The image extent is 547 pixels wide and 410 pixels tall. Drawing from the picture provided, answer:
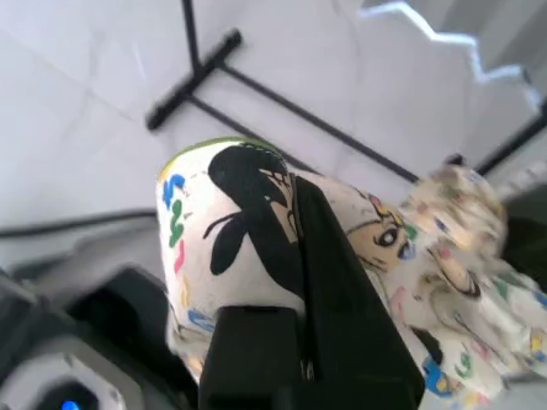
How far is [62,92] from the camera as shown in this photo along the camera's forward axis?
1070mm

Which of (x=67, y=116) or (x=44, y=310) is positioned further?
(x=67, y=116)

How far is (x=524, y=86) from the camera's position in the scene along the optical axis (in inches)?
47.87

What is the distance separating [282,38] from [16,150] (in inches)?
32.43

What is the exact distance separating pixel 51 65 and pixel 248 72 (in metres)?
0.57

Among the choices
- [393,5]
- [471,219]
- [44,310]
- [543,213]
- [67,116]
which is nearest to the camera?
[44,310]

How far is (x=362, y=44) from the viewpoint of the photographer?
1.23 meters

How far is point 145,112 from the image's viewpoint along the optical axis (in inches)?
42.23

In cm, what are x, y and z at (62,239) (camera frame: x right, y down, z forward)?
(-50.1, 8.2, 90.9)

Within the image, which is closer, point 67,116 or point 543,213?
point 543,213

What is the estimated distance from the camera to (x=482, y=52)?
1.22 metres

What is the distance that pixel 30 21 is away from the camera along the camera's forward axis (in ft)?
3.79

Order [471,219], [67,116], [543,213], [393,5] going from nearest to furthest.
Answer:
1. [471,219]
2. [543,213]
3. [67,116]
4. [393,5]

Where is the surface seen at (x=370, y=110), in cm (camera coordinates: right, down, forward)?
(27.4, -27.1, 114.3)

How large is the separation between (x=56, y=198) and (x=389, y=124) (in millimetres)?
907

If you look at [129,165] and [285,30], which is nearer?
[129,165]

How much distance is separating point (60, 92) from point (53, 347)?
90.0 cm

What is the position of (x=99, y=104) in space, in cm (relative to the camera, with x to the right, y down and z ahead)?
(-48.6, -28.2, 107.0)

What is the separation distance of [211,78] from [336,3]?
0.51 m

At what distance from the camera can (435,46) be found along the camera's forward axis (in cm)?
125.2

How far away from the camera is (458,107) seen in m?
1.18

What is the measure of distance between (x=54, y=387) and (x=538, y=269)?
0.98 meters

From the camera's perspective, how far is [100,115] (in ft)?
3.47
